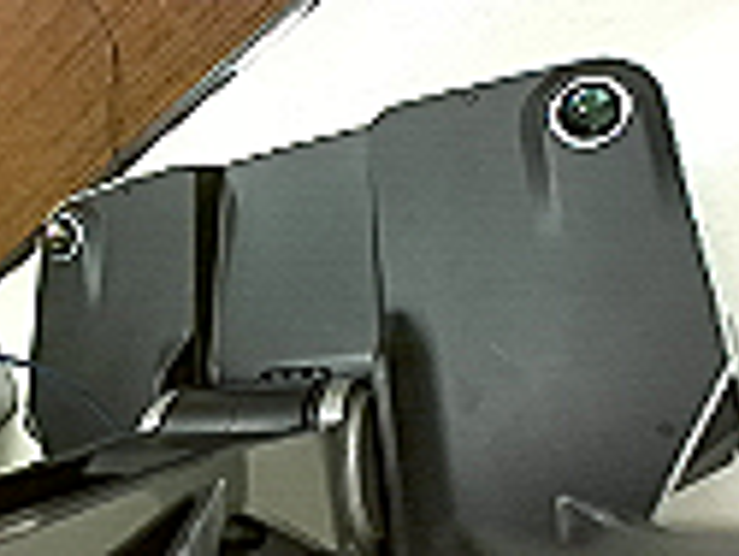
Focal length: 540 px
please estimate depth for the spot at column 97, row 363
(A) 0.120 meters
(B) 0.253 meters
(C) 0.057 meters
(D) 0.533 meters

D

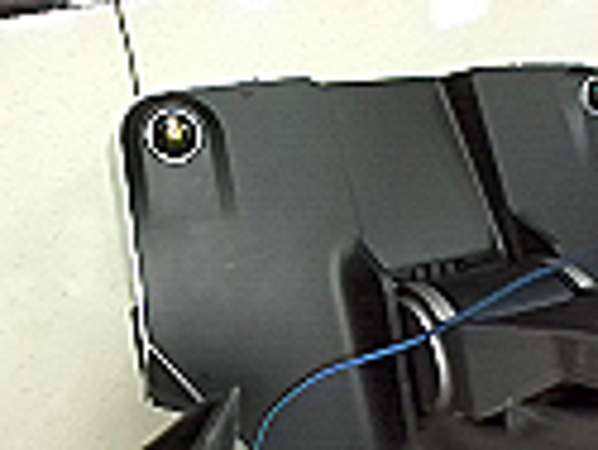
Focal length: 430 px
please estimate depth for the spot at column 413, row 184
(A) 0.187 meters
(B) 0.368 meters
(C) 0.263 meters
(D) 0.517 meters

D

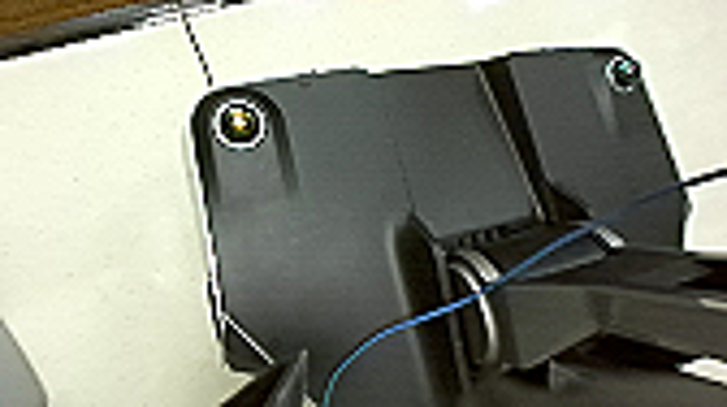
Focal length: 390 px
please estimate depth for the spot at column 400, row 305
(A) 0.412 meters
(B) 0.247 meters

A

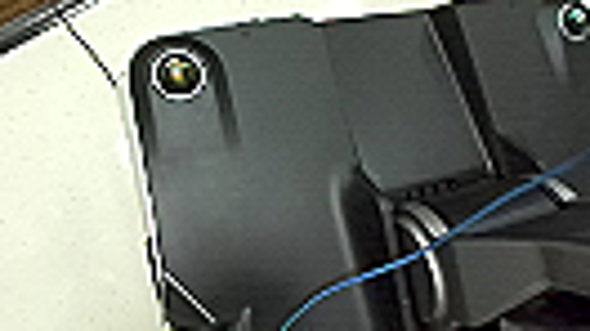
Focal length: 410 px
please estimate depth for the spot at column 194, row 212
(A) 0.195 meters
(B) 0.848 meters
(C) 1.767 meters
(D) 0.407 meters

D

